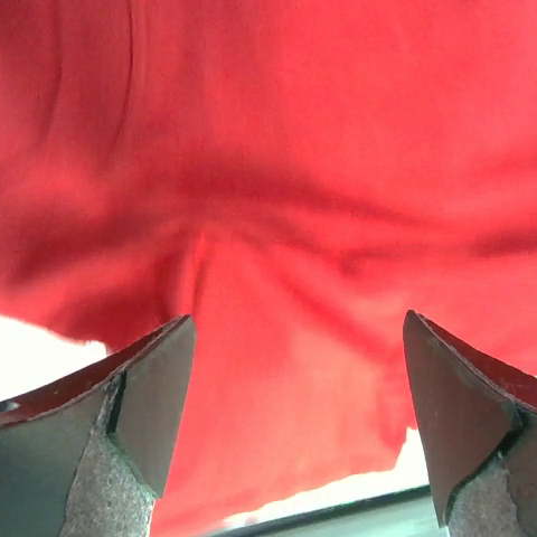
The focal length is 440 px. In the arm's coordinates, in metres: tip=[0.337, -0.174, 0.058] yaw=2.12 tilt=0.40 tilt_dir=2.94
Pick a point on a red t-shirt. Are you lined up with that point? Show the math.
Red t-shirt: at (286, 172)
Going straight down, the gripper lands at: (265, 251)
Gap right in the picture ≈ 0.011 m
Gap up in the picture ≈ 0.035 m
Picture right, in the arm's axes = (cos(yaw), sin(yaw)) = (cos(2.12), sin(2.12)) = (-0.522, 0.853)
Picture up, in the arm's axes = (-sin(yaw), cos(yaw)) = (-0.853, -0.522)
Move = gap right · picture right + gap up · picture up = 0.011 · (-0.522, 0.853) + 0.035 · (-0.853, -0.522) = (-0.036, -0.009) m
Target = tip + move = (0.337, -0.174) + (-0.036, -0.009) = (0.301, -0.183) m
Distance to move = √((-0.036)² + (-0.009)²) = 0.037 m
Lined up (within 0.02 m)? 0.037 ≥ 0.02, so no
